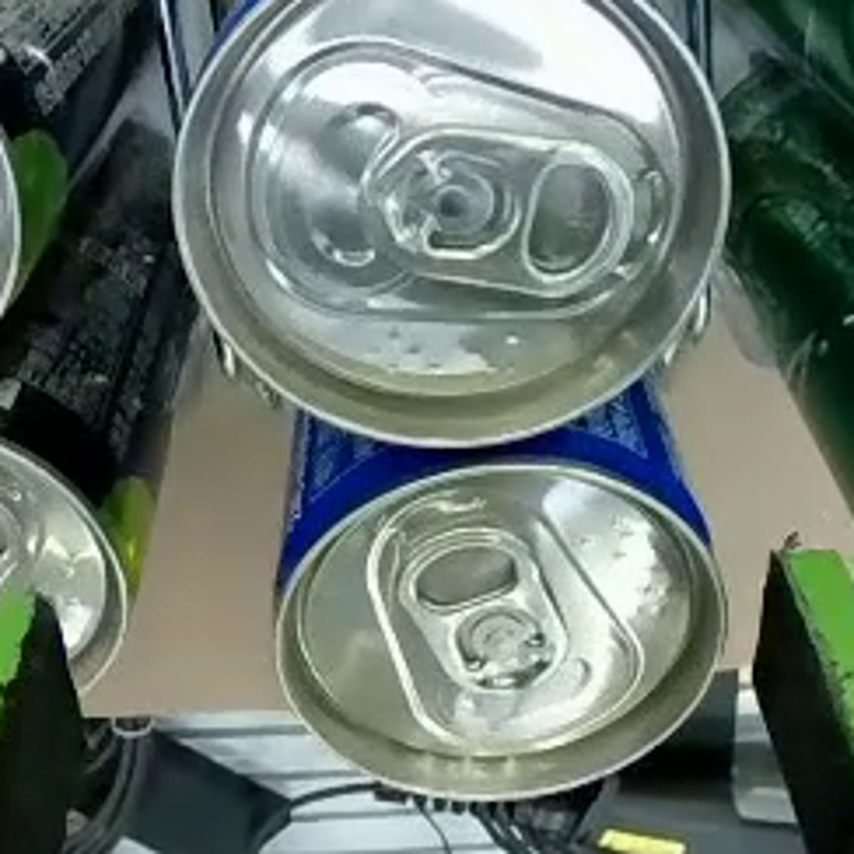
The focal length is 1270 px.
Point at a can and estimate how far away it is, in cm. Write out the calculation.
Location: (453, 180)
Edges: (223, 28), (700, 285)
Span in the image = sqrt((700 - 223)^2 + (285 - 28)^2) = 542 px
Physical span: about 5.0 cm
Depth = focal length * physical span / span in the image = 1270 * 5.0 / 542 = 11.7 cm
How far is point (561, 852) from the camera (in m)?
0.53
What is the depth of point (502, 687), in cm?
14.0
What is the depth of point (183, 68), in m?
0.25
